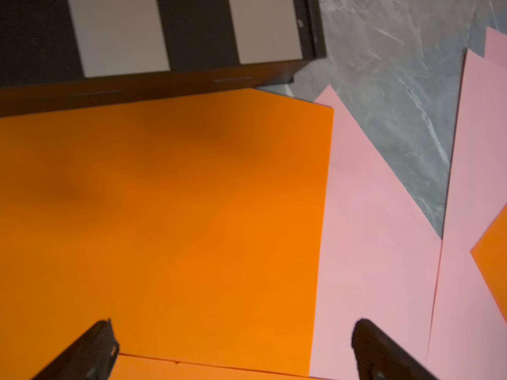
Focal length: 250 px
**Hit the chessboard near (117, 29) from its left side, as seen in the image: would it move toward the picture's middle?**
yes

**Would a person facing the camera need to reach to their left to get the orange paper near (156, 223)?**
no

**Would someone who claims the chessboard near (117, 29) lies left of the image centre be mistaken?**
no

